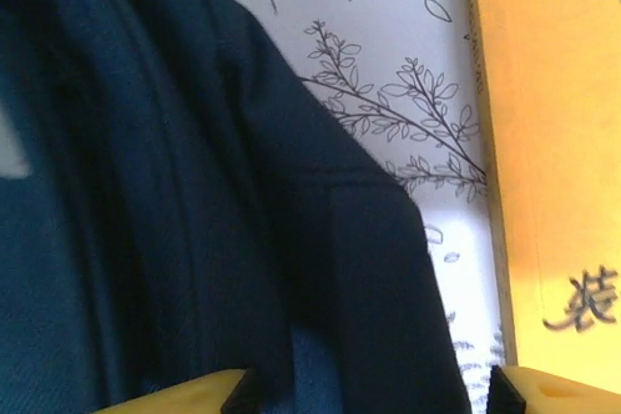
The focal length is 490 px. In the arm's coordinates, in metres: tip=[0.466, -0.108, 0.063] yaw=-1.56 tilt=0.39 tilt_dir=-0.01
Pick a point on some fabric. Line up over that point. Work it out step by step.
Fabric: at (227, 228)
Going straight down, the gripper lands at: (375, 389)
Gap right in the image ≈ -0.028 m
Gap up in the image ≈ 0.032 m
Image right, in the arm's axes = (cos(yaw), sin(yaw)) = (cos(-1.56), sin(-1.56)) = (0.011, -1.000)
Image up, in the arm's axes = (-sin(yaw), cos(yaw)) = (1.000, 0.011)
Move = gap right × image right + gap up × image up = -0.028 × (0.011, -1.000) + 0.032 × (1.000, 0.011) = (0.032, 0.028) m
Target = tip + move = (0.466, -0.108) + (0.032, 0.028) = (0.498, -0.080) m
Length of the move = √(0.032² + 0.028²) = 0.043 m
Lined up to begin with (within 0.02 m)? 0.043 ≥ 0.02, so no
